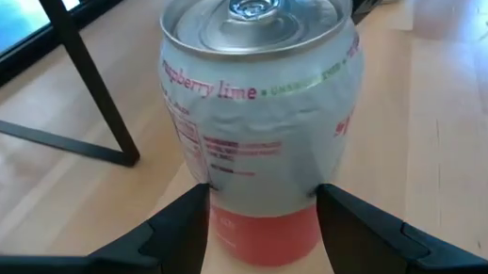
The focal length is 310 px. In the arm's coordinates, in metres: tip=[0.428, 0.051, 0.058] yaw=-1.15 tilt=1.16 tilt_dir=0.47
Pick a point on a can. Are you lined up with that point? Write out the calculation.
Can: at (259, 111)
Where the gripper would land if lowered vertically: (262, 195)
Offset right in the picture: about 0.001 m
Offset up in the picture: about -0.003 m
Picture right, in the arm's axes = (cos(yaw), sin(yaw)) = (cos(-1.15), sin(-1.15)) = (0.408, -0.913)
Picture up, in the arm's axes = (-sin(yaw), cos(yaw)) = (0.913, 0.408)
Move = offset right * picture right + offset up * picture up = 0.001 * (0.408, -0.913) + (-0.003) * (0.913, 0.408) = (-0.002, -0.002) m
Target = tip + move = (0.428, 0.051) + (-0.002, -0.002) = (0.426, 0.049) m
Distance to move = sqrt((-0.002)^2 + (-0.002)^2) = 0.003 m
Lined up (within 0.02 m)? 0.003 < 0.02, so yes
